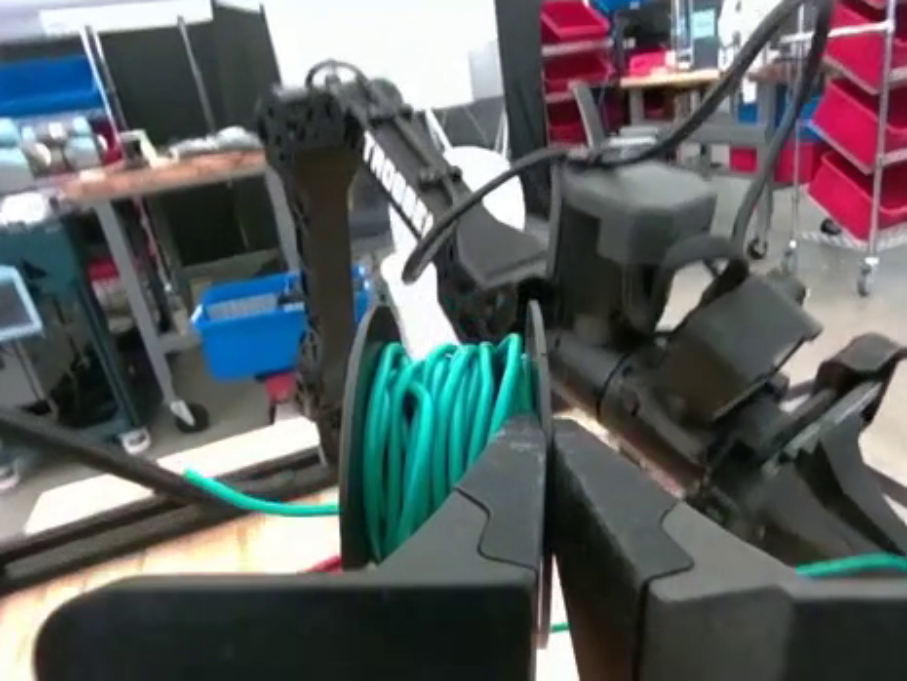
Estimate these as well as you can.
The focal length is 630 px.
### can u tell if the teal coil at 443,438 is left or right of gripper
Left

